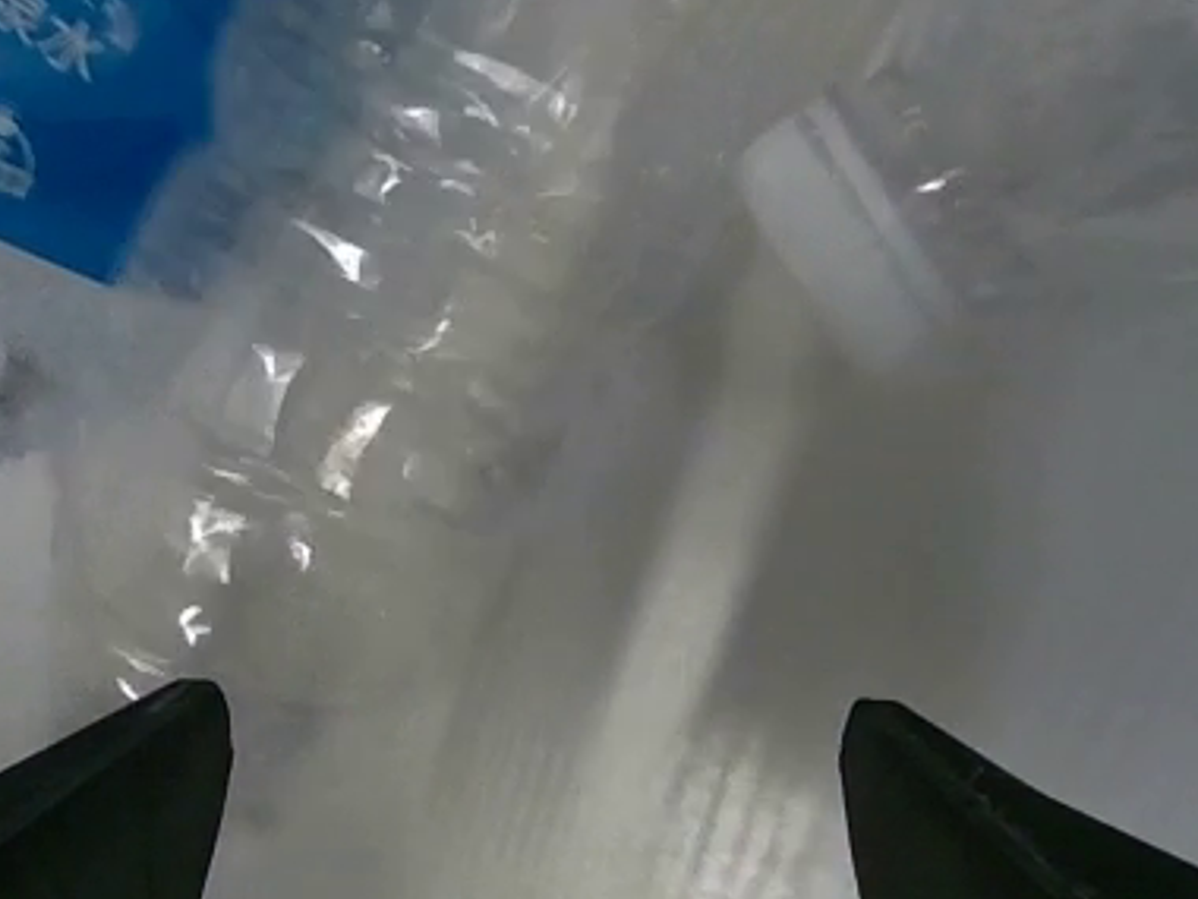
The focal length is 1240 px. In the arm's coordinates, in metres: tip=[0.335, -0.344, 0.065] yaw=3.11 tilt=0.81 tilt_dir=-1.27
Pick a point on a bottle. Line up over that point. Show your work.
Bottle: at (1, 67)
Where the gripper would land: (639, 656)
Error right in the image ≈ -0.071 m
Error up in the image ≈ 0.080 m
Image right, in the arm's axes = (cos(yaw), sin(yaw)) = (cos(3.11), sin(3.11)) = (-1.000, 0.032)
Image up, in the arm's axes = (-sin(yaw), cos(yaw)) = (-0.032, -1.000)
Move = error right * image right + error up * image up = -0.071 * (-1.000, 0.032) + 0.080 * (-0.032, -1.000) = (0.068, -0.082) m
New position = tip + move = (0.335, -0.344) + (0.068, -0.082) = (0.403, -0.426) m
Length of the move = sqrt(0.068^2 + (-0.082)^2) = 0.107 m
Already lined up (within 0.02 m)? 0.107 >= 0.02, so no
